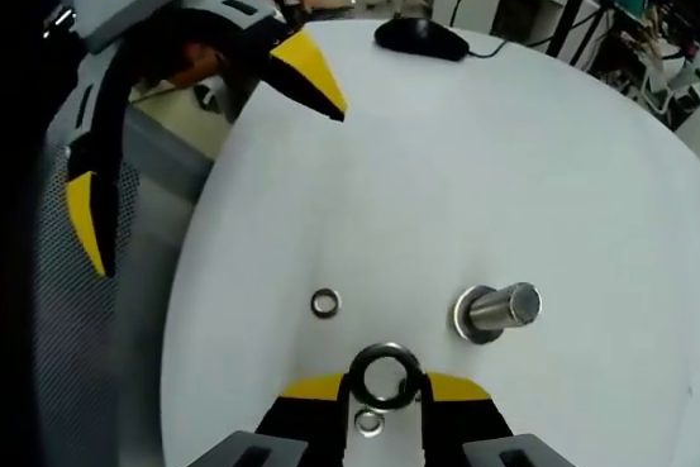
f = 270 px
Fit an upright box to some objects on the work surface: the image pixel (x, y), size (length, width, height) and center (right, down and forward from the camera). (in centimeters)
- metal cylinder: [519, 304], [1.9, 1.8, 6.8], [7.3, 4.0, 12.0] cm

